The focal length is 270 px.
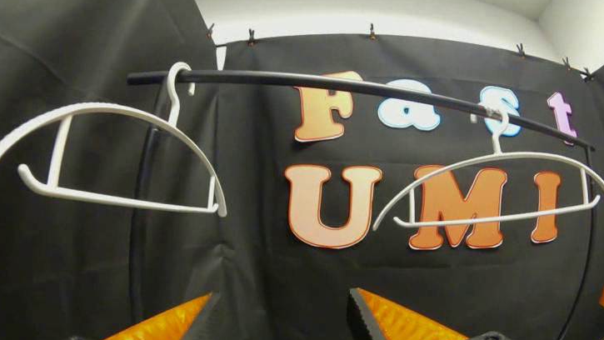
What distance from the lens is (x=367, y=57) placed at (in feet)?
3.405

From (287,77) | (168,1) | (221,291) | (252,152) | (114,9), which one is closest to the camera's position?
(287,77)

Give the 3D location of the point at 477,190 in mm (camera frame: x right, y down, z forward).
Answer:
(576, 73, 732)

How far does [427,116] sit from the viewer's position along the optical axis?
866 millimetres

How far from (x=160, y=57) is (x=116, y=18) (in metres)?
0.228

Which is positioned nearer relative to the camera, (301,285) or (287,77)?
(287,77)

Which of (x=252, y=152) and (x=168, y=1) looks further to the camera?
(x=252, y=152)

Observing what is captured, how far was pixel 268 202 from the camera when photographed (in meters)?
0.927

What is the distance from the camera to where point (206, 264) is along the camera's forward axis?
0.795 m

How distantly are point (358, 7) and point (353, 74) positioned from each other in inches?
52.59

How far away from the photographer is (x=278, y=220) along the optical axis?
902 millimetres

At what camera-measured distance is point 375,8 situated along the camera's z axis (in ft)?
5.740

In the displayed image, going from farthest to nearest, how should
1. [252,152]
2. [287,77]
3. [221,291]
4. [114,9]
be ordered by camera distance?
[252,152], [221,291], [114,9], [287,77]

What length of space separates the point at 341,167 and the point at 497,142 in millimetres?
585

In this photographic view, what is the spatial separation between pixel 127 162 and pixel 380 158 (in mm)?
740

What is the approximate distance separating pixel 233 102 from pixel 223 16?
1.579 meters

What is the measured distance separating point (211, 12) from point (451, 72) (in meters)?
2.123

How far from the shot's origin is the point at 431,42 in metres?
1.024

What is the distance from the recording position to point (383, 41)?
1.072 meters

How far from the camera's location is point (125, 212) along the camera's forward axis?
48.8 centimetres

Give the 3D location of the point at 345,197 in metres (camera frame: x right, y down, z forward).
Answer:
(0.140, 0.101, 0.845)

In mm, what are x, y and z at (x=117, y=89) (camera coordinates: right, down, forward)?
(-400, -204, 458)
